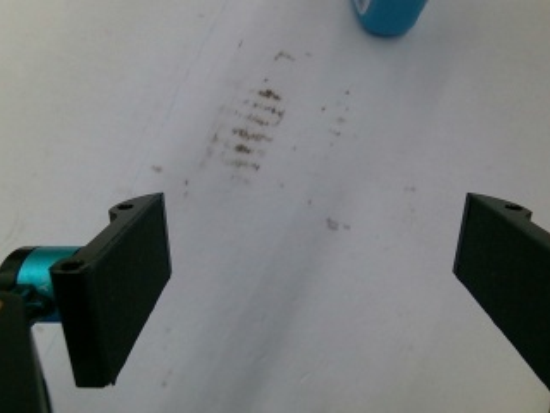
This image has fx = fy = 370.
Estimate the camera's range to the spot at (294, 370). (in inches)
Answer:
Maybe 9.1 inches.
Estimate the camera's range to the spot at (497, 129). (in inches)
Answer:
Maybe 10.2 inches.
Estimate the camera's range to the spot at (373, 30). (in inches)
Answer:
Maybe 10.7 inches.
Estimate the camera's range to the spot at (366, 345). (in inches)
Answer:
Maybe 9.1 inches.
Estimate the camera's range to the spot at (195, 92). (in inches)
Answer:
Maybe 10.7 inches.
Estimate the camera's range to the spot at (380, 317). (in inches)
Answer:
Maybe 9.3 inches.
